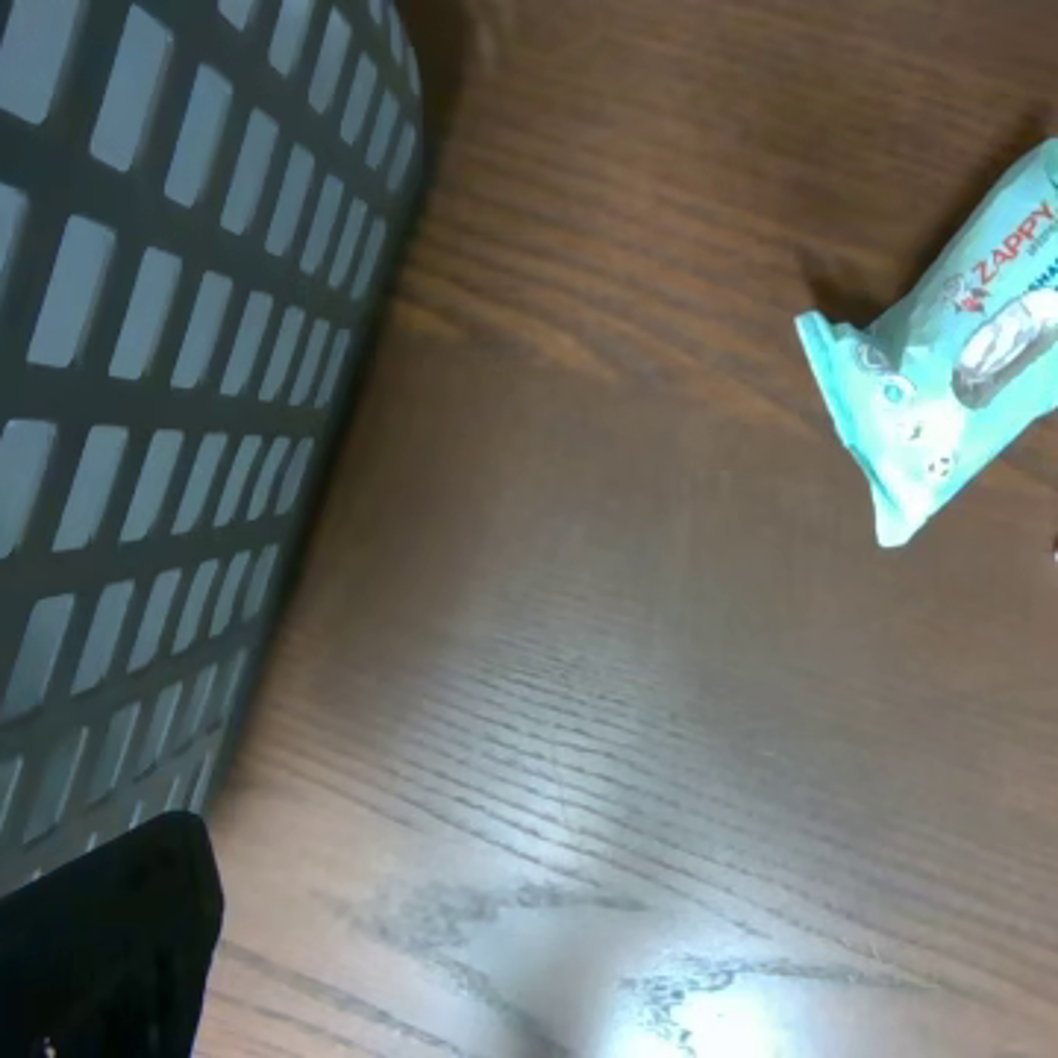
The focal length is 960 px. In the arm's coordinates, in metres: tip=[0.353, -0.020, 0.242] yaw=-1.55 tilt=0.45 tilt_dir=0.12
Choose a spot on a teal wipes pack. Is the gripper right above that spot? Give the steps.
Teal wipes pack: at (1027, 310)
Spot straight below the gripper: (698, 619)
Offset right in the picture ≈ 0.102 m
Offset up in the picture ≈ 0.102 m
Picture right, in the arm's axes = (cos(yaw), sin(yaw)) = (cos(-1.55), sin(-1.55)) = (0.021, -1.000)
Picture up, in the arm's axes = (-sin(yaw), cos(yaw)) = (1.000, 0.021)
Move = offset right · picture right + offset up · picture up = 0.102 · (0.021, -1.000) + 0.102 · (1.000, 0.021) = (0.104, -0.100) m
Target = tip + move = (0.353, -0.020) + (0.104, -0.100) = (0.457, -0.120) m
Length of the move = √(0.104² + (-0.100)²) = 0.144 m
Lined up (within 0.02 m)? 0.144 ≥ 0.02, so no
